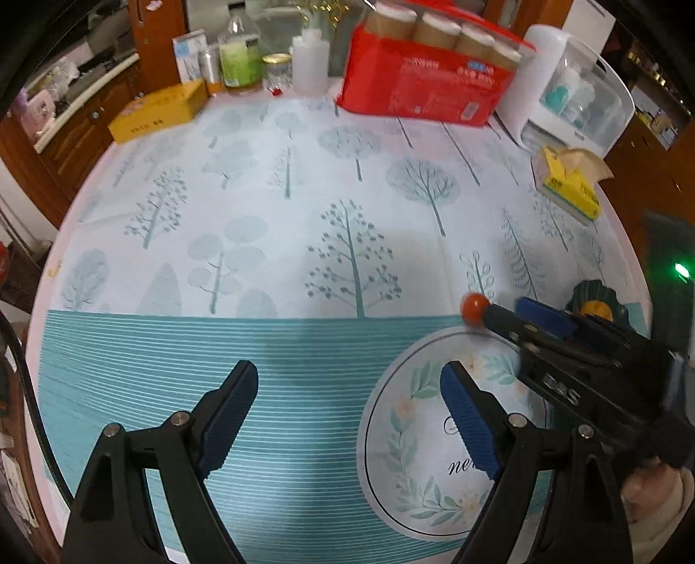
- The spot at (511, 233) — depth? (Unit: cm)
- It's roughly 28.1 cm from the lens.
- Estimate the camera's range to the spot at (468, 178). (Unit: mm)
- The camera is 312 mm from the spot at (468, 178).
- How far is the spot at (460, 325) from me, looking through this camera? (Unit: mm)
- Close to 226 mm.
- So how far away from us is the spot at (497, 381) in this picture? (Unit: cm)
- 20.8 cm.
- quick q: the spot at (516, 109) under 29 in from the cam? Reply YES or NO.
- YES
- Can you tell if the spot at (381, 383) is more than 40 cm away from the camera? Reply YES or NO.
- NO
